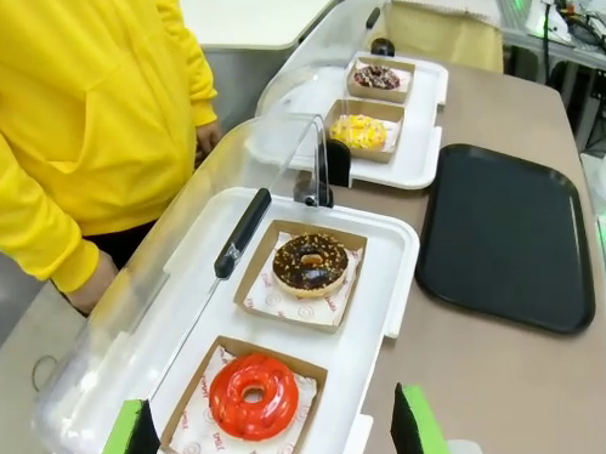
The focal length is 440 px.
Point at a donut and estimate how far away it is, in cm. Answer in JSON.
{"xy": [245, 419], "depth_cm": 41.1}
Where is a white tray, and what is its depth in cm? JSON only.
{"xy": [411, 170], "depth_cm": 65.9}
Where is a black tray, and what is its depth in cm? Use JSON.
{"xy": [504, 253], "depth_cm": 54.0}
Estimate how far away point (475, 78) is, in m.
0.857
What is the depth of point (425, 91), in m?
0.820
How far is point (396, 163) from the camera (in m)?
0.677
